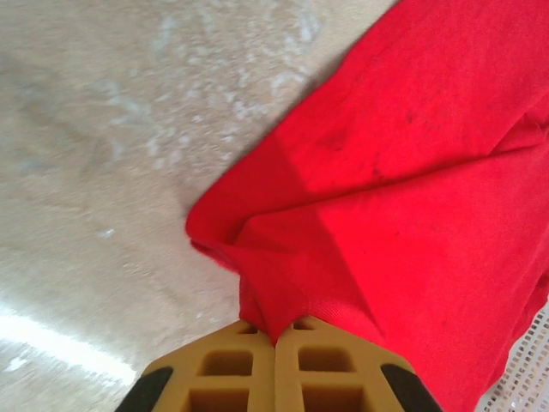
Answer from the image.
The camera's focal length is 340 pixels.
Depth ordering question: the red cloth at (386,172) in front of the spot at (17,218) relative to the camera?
no
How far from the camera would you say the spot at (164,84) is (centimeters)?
11.0 cm
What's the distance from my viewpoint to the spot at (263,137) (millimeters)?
140 mm
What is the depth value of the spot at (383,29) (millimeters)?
162 mm
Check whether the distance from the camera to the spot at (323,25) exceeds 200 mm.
no
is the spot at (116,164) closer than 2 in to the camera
no
